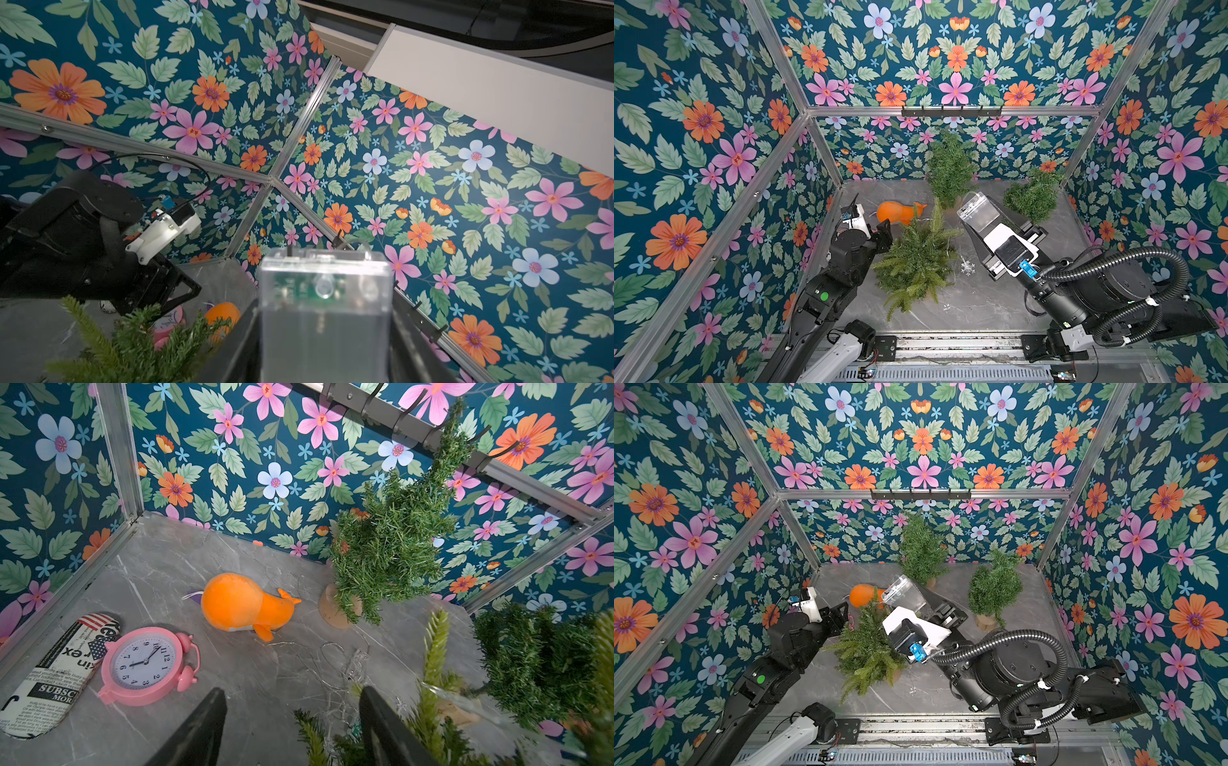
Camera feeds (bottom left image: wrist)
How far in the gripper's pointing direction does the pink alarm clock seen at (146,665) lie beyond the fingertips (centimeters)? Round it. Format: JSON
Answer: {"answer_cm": 17}
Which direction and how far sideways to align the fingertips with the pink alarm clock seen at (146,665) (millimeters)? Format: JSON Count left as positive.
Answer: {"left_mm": 229}
